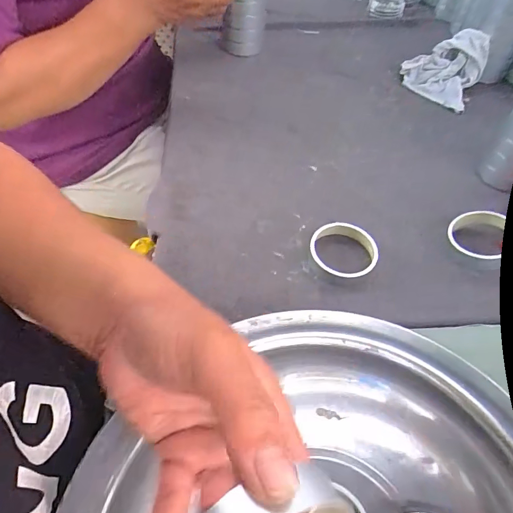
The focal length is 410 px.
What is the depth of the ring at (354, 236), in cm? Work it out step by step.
Edge pixels: (309, 250), (378, 250)
Real size ≈ 6.8 cm
Size in pixels = 378 - 309 = 69 px
Depth = focal length · real size / size in pixels = 410 · 6.8 / 69 = 40.4 cm
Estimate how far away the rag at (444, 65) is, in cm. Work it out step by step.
Edge pixels: (471, 28), (434, 102)
Real size ≈ 11.6 cm
Size in pixels = √((471 - 434)² + (102 - 28)²) = 83 px
Depth = focal length · real size / size in pixels = 410 · 11.6 / 83 = 57.3 cm
